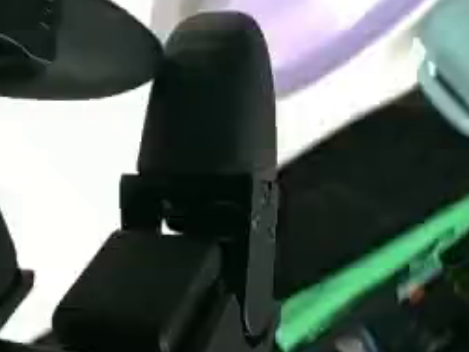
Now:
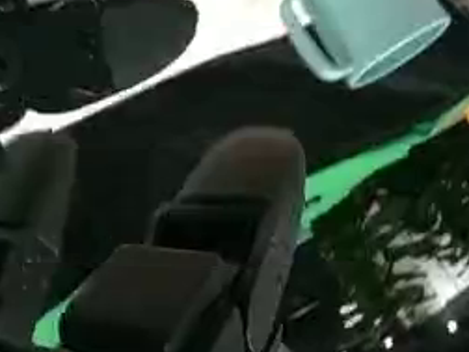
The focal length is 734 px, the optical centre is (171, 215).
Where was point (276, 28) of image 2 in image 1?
[408, 82]
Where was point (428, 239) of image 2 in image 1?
out of view
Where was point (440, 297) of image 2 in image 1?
out of view
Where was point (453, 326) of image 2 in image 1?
out of view
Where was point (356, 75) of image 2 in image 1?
out of view
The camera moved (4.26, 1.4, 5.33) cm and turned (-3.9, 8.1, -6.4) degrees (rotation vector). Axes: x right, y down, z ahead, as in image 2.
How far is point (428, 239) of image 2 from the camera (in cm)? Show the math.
In image 1: out of view, so can't triangulate
Estimated depth: about 424.2 cm
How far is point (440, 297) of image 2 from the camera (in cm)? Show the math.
In image 1: out of view, so can't triangulate
Estimated depth: about 430.5 cm
